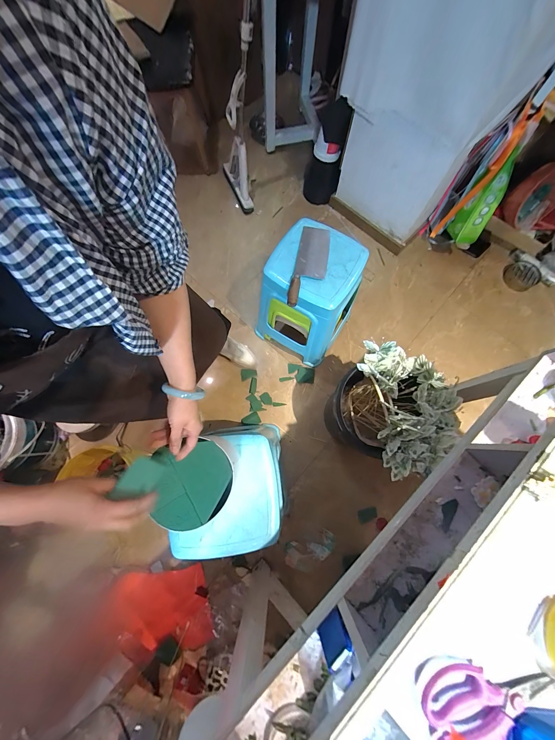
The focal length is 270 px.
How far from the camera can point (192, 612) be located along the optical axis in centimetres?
93.4

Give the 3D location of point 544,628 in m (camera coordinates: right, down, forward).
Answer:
(0.327, 0.317, 0.325)

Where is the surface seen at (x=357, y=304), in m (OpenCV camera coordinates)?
(0.389, -0.321, 1.291)

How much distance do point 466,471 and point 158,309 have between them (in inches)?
24.78

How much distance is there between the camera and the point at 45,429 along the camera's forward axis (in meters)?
1.050

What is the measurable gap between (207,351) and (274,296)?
0.304 meters

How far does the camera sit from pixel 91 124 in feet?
0.474

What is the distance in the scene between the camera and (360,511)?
3.376 feet

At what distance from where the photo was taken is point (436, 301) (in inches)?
50.11

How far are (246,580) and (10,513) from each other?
0.917m

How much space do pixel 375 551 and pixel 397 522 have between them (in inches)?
2.73

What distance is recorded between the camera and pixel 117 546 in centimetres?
100.2

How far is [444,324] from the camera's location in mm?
1251

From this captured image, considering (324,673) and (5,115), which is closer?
(5,115)

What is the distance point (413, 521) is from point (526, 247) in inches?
60.62

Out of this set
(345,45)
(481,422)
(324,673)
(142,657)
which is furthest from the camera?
(345,45)

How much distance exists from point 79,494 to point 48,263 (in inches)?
12.76

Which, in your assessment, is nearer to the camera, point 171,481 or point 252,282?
point 171,481

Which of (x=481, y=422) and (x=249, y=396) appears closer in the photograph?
(x=481, y=422)

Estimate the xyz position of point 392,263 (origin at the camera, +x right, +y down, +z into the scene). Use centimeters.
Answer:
(57.2, -52.7, 131.8)

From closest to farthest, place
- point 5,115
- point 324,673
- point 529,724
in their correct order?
point 5,115, point 529,724, point 324,673

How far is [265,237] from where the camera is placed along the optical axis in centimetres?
135.5

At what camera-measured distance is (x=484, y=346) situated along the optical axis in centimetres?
124.5
